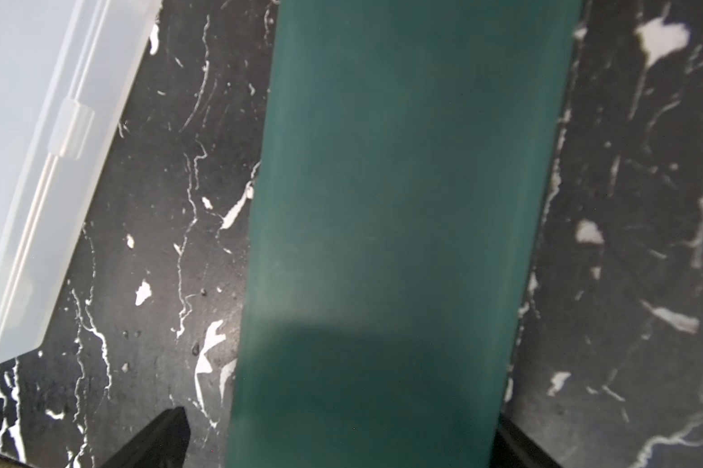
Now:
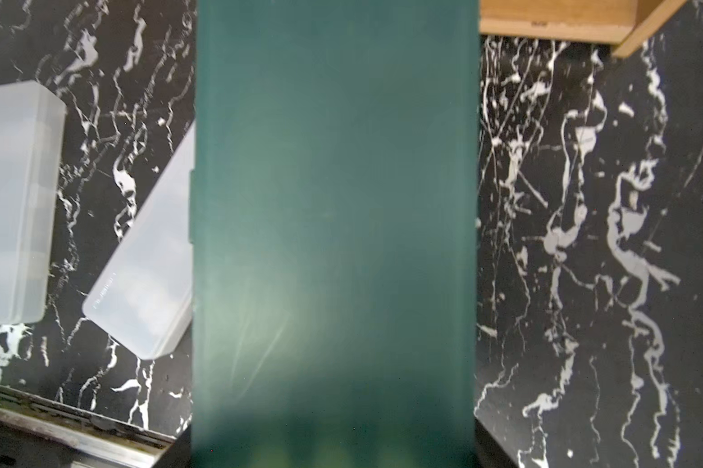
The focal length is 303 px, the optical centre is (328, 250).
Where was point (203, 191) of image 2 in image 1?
moved
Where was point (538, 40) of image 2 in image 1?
out of view
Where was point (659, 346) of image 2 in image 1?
out of view
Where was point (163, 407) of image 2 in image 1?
[34, 437]
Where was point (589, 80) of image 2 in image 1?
out of view
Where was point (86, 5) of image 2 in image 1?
out of view
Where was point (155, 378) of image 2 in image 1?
[16, 392]
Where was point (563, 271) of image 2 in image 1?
out of view
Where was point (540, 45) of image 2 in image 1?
out of view
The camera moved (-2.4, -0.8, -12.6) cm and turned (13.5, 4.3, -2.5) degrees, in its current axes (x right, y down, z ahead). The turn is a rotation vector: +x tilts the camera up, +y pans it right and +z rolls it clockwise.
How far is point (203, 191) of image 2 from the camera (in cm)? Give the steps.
Match in image 1: it moved, so can't triangulate
Depth by eye ≈ 6.5 cm
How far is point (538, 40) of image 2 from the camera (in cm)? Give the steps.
Match in image 1: out of view, so can't triangulate
Depth by eye ≈ 24.4 cm
